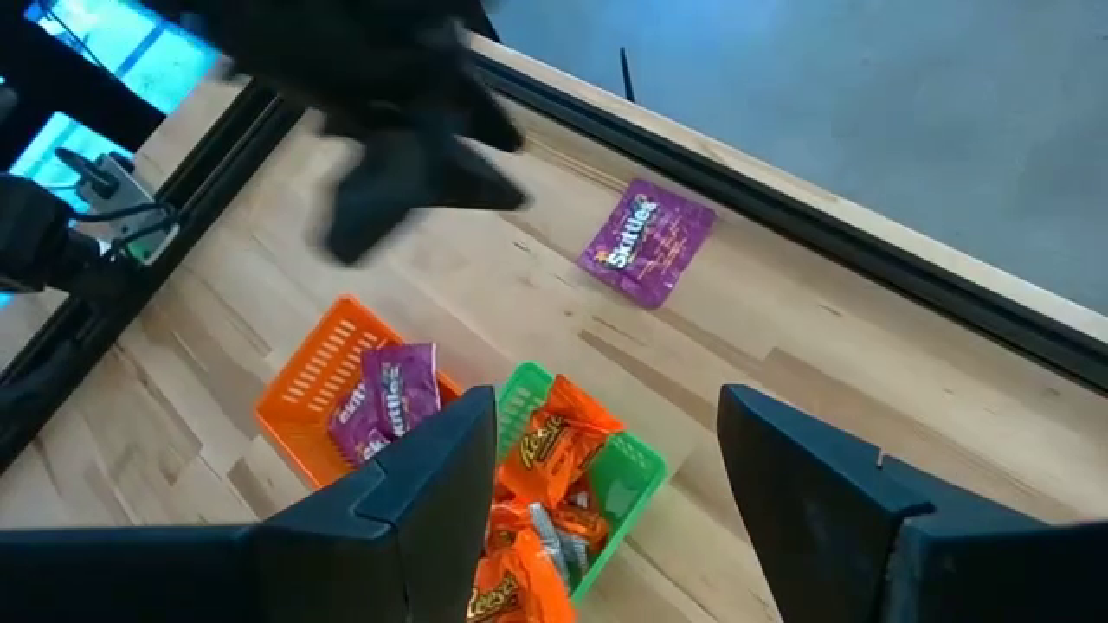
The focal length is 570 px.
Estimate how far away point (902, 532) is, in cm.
5.8
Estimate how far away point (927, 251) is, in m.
0.351
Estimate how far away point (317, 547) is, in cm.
4.3
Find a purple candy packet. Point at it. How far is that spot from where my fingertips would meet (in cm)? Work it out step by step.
Where the fingertips would meet: at (622, 410), depth ≈ 10.9 cm
Purple candy packet: at (648, 241), depth ≈ 41.6 cm
Forward = object depth − fingertip depth = 41.6 − 10.9 = 30.7 cm
Right of the fingertips ≈ 4.9 cm
Down from the fingertips ≈ -7.2 cm
Distance = √(forward² + right² + down²) = √(30.7² + 4.9² + (-7.2)²) = 31.9 cm
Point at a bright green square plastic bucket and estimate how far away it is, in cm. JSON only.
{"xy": [629, 468], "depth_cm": 35.1}
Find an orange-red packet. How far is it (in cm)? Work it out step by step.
Position in the image: (572, 424)
Edge pixels: (519, 497), (593, 398)
Apparent span = √((593 − 519)² + (497 − 398)²) = 124 px
Physical span ≈ 7.4 cm
Depth = focal length × physical span / apparent span = 570 × 7.4 / 124 = 34.0 cm
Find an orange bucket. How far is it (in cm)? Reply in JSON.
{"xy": [317, 379], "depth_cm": 43.6}
